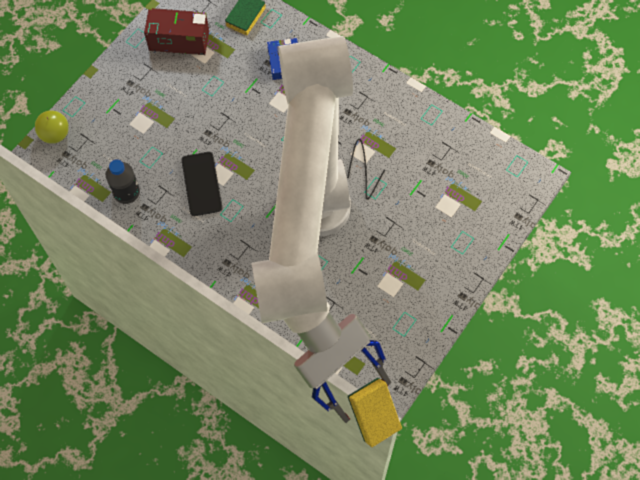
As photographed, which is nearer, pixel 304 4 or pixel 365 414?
pixel 365 414

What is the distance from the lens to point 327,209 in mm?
2216

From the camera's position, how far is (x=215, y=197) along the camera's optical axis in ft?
7.65

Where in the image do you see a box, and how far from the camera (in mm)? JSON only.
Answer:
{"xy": [176, 31], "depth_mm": 2422}

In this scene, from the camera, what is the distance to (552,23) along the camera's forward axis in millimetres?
3511

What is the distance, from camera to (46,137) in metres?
2.35

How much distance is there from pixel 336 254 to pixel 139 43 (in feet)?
2.30

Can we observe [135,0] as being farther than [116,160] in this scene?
Yes

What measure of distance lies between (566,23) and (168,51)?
1.57m

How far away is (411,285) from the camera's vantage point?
225.9cm

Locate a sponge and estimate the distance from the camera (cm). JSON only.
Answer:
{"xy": [374, 412], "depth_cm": 194.2}

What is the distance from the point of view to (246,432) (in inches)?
117.51

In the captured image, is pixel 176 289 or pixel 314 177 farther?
pixel 176 289

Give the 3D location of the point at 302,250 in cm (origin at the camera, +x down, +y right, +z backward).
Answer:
(1.7, -2.9, -178.2)

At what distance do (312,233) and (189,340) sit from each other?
88.4 cm

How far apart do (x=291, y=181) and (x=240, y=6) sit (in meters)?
0.85

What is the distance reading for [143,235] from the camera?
7.569 feet

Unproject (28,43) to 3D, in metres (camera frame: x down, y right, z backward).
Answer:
(-0.639, -0.948, -3.491)

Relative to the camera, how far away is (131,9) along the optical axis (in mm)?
3541
